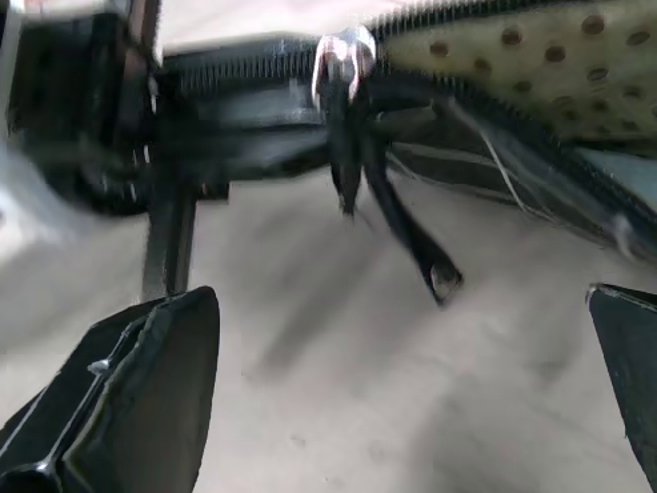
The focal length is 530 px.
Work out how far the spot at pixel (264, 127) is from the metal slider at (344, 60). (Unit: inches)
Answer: 1.2 in
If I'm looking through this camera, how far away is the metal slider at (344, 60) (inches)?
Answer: 3.6 in
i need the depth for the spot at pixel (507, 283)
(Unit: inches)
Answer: 6.5 in
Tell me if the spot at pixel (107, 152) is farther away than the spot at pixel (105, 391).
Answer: yes
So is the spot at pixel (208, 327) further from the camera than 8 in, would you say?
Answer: no
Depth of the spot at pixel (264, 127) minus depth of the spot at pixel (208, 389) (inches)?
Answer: 1.0 in
